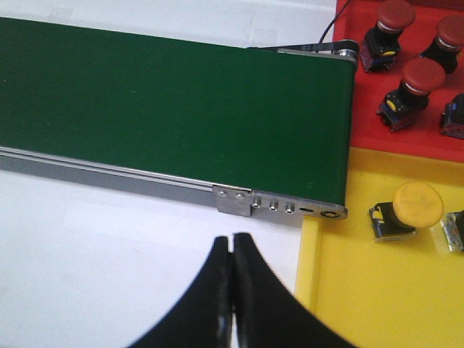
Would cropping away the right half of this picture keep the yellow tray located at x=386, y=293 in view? no
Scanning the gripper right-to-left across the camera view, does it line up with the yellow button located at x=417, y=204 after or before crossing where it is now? before
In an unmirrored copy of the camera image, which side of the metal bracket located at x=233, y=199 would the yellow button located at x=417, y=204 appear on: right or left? right
